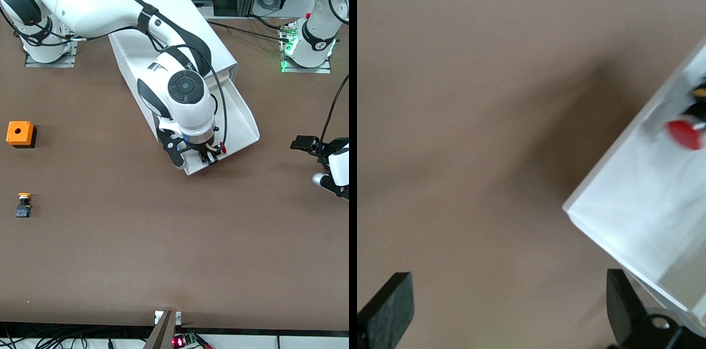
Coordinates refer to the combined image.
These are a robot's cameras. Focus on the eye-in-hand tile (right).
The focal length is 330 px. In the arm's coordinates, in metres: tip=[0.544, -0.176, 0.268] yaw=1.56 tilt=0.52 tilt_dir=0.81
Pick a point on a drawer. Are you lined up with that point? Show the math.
Drawer: at (656, 210)
Where the gripper would land: (433, 118)
Gap right in the image ~ 0.235 m
Gap up in the image ~ -0.112 m
Image right, in the arm's axes = (cos(yaw), sin(yaw)) = (cos(1.56), sin(1.56)) = (0.011, 1.000)
Image up, in the arm's axes = (-sin(yaw), cos(yaw)) = (-1.000, 0.011)
Move = gap right * image right + gap up * image up = 0.235 * (0.011, 1.000) + (-0.112) * (-1.000, 0.011) = (0.115, 0.234) m
Target = tip + move = (0.544, -0.176) + (0.115, 0.234) = (0.659, 0.058) m
Length of the move = sqrt(0.115**2 + 0.234**2) = 0.261 m
Lined up (within 0.02 m)? 0.261 >= 0.02, so no
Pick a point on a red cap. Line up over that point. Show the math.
Red cap: at (684, 134)
Where the gripper would land: (433, 118)
Gap right in the image ~ 0.234 m
Gap up in the image ~ -0.003 m
Image right, in the arm's axes = (cos(yaw), sin(yaw)) = (cos(1.56), sin(1.56)) = (0.011, 1.000)
Image up, in the arm's axes = (-sin(yaw), cos(yaw)) = (-1.000, 0.011)
Move = gap right * image right + gap up * image up = 0.234 * (0.011, 1.000) + (-0.003) * (-1.000, 0.011) = (0.006, 0.234) m
Target = tip + move = (0.544, -0.176) + (0.006, 0.234) = (0.550, 0.058) m
Length of the move = sqrt(0.006**2 + 0.234**2) = 0.234 m
Lined up already (within 0.02 m)? 0.234 >= 0.02, so no
